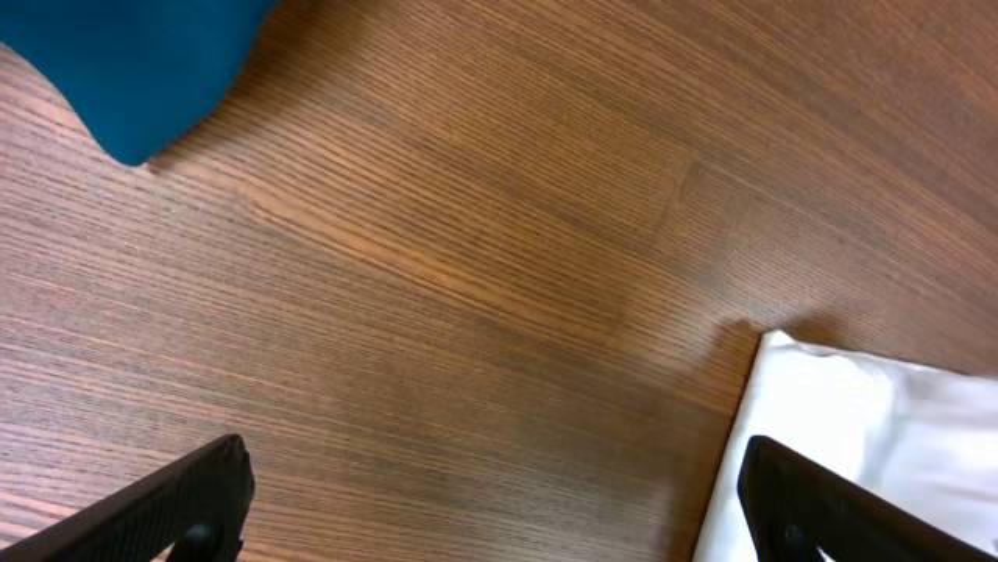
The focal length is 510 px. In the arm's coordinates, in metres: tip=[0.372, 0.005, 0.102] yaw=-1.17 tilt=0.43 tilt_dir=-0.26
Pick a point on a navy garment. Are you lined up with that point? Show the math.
Navy garment: at (141, 60)
Where the gripper would land: (420, 330)
Error right in the picture ~ -0.080 m
Error up in the picture ~ 0.087 m
Picture right, in the arm's axes = (cos(yaw), sin(yaw)) = (cos(-1.17), sin(-1.17)) = (0.390, -0.921)
Picture up, in the arm's axes = (-sin(yaw), cos(yaw)) = (0.921, 0.390)
Move = error right * picture right + error up * picture up = -0.080 * (0.390, -0.921) + 0.087 * (0.921, 0.390) = (0.049, 0.108) m
New position = tip + move = (0.372, 0.005) + (0.049, 0.108) = (0.421, 0.113) m
Length of the move = sqrt(0.049**2 + 0.108**2) = 0.119 m
Lined up (within 0.02 m)? 0.119 >= 0.02, so no
